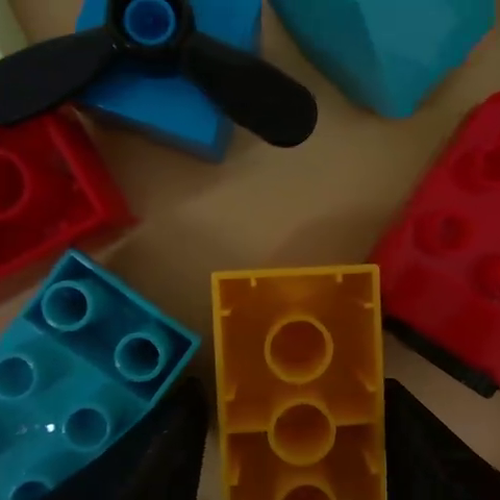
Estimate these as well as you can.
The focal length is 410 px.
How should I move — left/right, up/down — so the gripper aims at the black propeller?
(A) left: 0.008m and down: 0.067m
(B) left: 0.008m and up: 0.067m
(B)
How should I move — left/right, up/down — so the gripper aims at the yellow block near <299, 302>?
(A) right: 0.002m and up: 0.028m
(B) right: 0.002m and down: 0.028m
(A)
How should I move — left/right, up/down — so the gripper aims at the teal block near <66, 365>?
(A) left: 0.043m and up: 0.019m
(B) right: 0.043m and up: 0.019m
(A)
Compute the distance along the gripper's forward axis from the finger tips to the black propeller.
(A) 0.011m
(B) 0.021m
(A)
